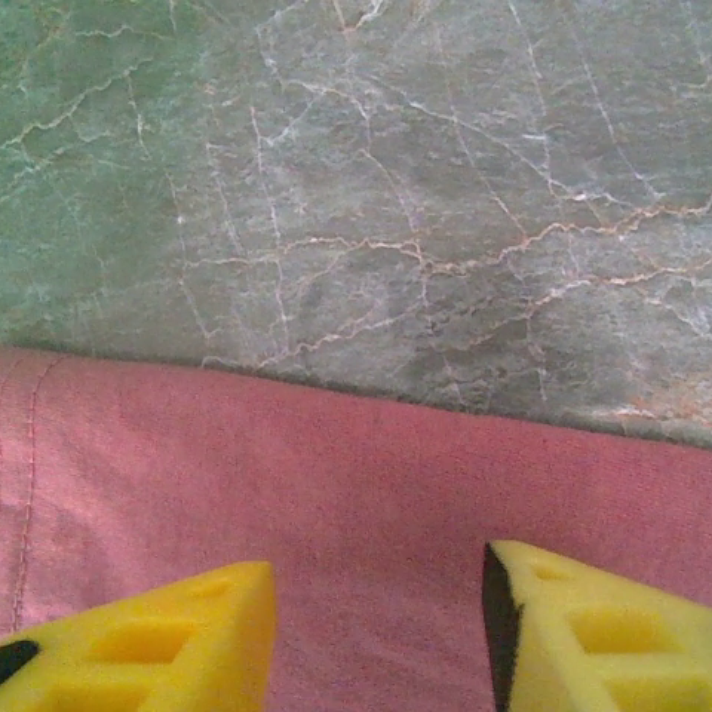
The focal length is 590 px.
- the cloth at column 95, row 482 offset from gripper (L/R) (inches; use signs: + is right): -2.2
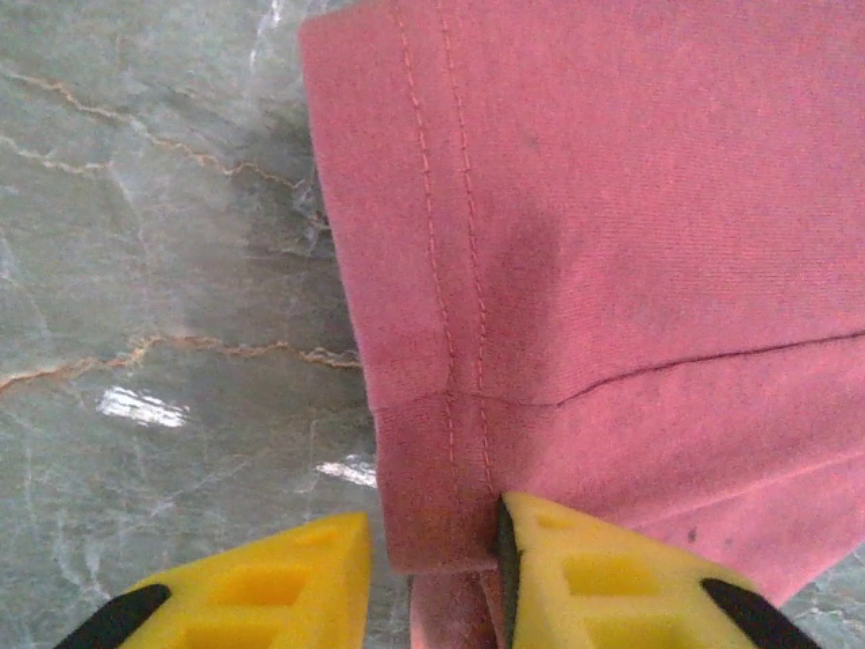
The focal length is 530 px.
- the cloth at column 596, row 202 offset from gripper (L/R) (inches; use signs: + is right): 1.0
